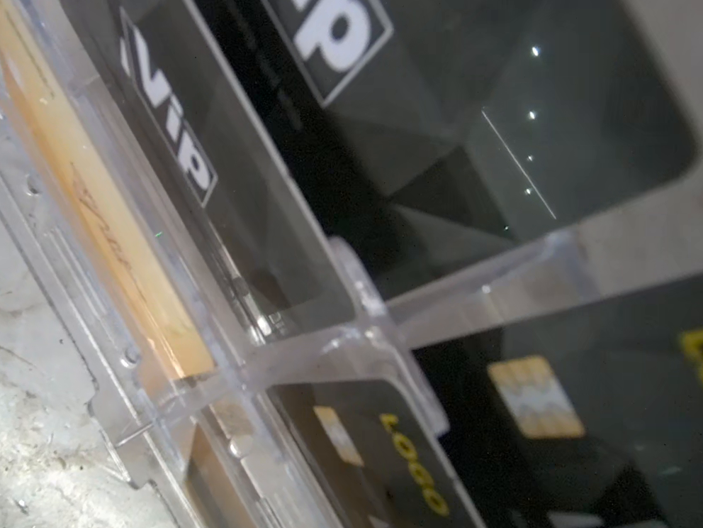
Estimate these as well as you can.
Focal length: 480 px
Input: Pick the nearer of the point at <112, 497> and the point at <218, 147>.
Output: point at <218, 147>
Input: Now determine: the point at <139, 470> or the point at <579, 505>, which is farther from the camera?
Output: point at <139, 470>
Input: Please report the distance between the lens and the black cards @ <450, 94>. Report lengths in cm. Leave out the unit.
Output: 5.8
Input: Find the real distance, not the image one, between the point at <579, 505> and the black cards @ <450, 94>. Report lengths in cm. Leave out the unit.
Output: 5.4
